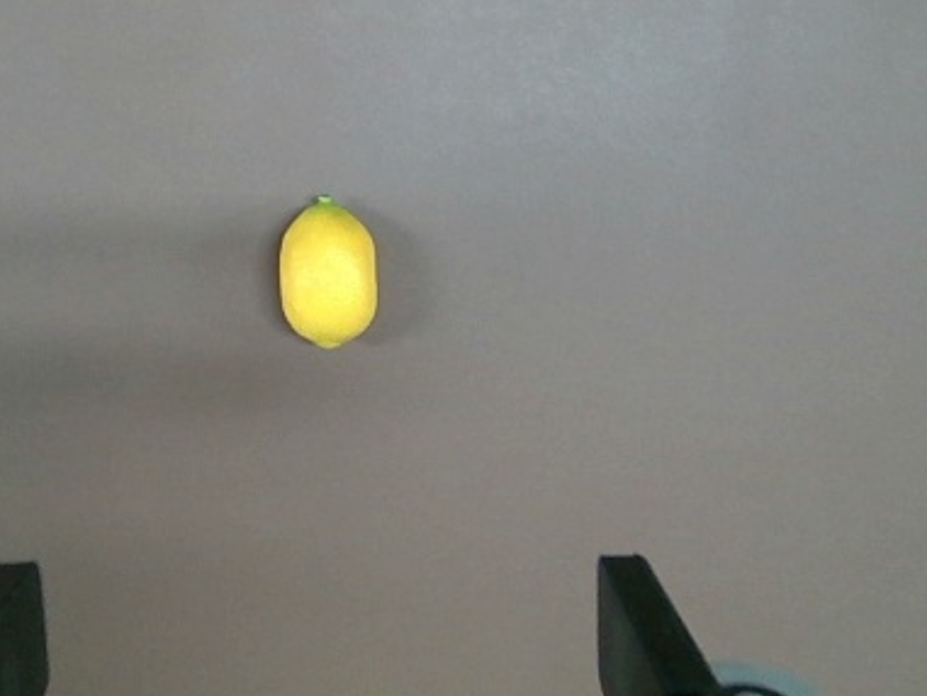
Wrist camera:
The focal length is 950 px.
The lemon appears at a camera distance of 54.4 cm.
